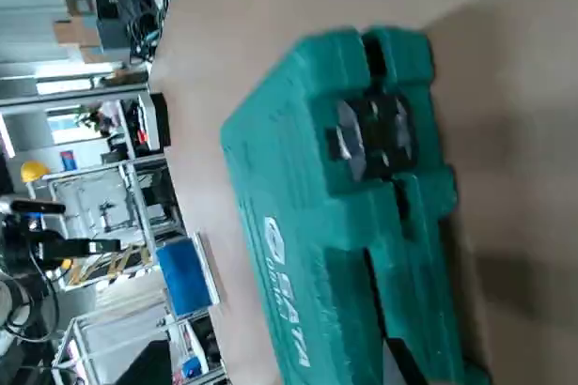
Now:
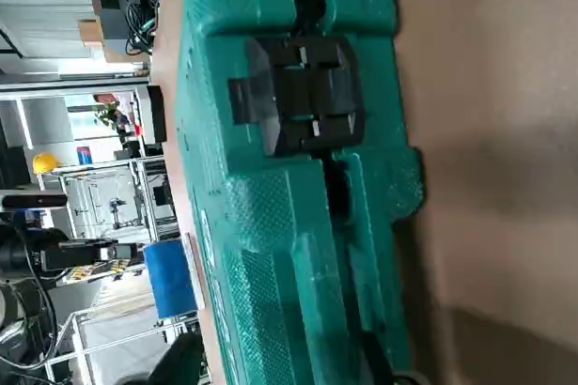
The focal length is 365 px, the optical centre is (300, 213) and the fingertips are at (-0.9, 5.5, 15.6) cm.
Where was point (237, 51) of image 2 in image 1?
[330, 107]
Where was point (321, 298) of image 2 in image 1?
[397, 280]
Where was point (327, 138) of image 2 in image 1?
[393, 166]
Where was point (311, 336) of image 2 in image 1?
[388, 309]
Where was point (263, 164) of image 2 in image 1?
[352, 188]
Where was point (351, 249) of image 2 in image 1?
[408, 242]
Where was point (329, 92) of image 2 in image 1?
[393, 133]
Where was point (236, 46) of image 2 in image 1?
[329, 104]
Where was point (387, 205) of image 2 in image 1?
[434, 209]
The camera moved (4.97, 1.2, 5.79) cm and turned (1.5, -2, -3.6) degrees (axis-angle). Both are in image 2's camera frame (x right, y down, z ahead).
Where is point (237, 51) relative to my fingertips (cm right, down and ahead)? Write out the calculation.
Match in image 1: (330, 107)
Lens distortion: small
With the camera's turn undone = (330, 107) rotated by (-1.5, 2, 3.6) degrees = (349, 119)
Parallax in x = 349 - 237 = 112 px
Pixels from centre = 349 - 300 = 49 px
Depth = (focal length · move right - pixels from centre · move ahead) / parallax = (365 · 4.97 - 49 · 5.79) / 112 = (1814.05 - 283.71) / 112 = 1530.34 / 112 = 13.7 cm
Right of the camera = (x - centre x) · depth / focal length = (237 - 300) · 13.7 / 365 = -2.4 cm
Down from the camera = (y - centre y) · depth / focal length = (51 - 213) · 13.7 / 365 = -6.1 cm
From the fingertips = (right, down, depth) - fingertips = (-2.4, -6.1, 13.7) - (-0.9, 5.5, 15.6) = (-1.5, -11.6, -1.9) cm
If I closed now, would that point be between the fingertips? no
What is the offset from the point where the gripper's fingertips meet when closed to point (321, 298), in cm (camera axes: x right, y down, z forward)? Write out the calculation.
Match in image 1: (397, 280)
Lens distortion: small
With the camera's turn undone = (397, 280) rotated by (-1.5, 2, 3.6) degrees = (407, 297)
Parallax in x = 407 - 321 = 86 px
Pixels from centre = 407 - 300 = 107 px
Depth = (focal length · move right - pixels from centre · move ahead) / parallax = (365 · 4.97 - 107 · 5.79) / 86 = (1814.05 - 619.53) / 86 = 1194.52 / 86 = 13.9 cm
Right of the camera = (x - centre x) · depth / focal length = (321 - 300) · 13.9 / 365 = 0.8 cm
Down from the camera = (y - centre y) · depth / focal length = (298 - 213) · 13.9 / 365 = 3.2 cm
From the fingertips = (right, down, depth) - fingertips = (0.8, 3.2, 13.9) - (-0.9, 5.5, 15.6) = (1.7, -2.3, -1.7) cm
If I closed now, would that point be between the fingertips? no
